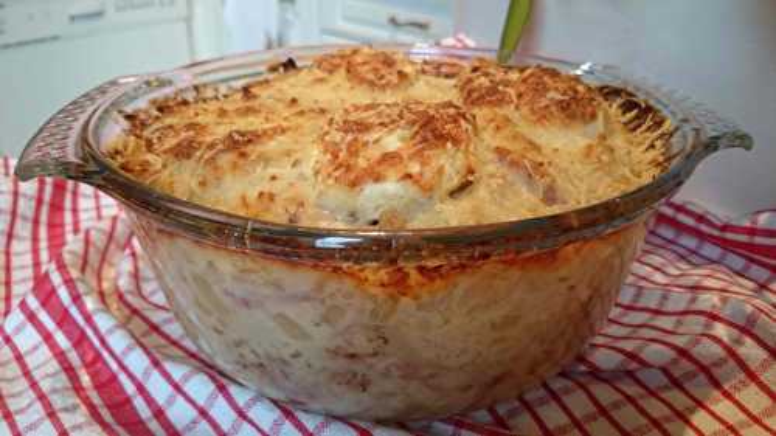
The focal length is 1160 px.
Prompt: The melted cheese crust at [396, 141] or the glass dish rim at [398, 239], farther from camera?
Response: The melted cheese crust sits farther back.

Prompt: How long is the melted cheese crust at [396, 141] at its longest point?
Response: close to 22.8 centimetres

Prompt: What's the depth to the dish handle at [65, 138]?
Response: 47.4 centimetres, roughly.

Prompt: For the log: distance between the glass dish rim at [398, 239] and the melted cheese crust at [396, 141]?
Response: It comes to 7.5 centimetres.

